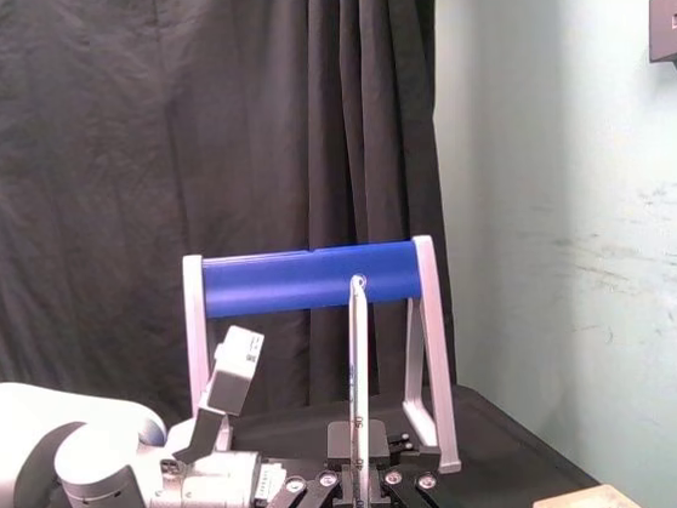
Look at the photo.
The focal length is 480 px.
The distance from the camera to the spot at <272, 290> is 55.9 cm.
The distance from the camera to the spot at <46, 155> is 125.3 cm.
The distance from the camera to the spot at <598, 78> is 81.3 cm.
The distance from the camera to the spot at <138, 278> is 126.2 cm.
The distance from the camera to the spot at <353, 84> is 98.4 cm.
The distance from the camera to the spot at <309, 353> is 113.6 cm.
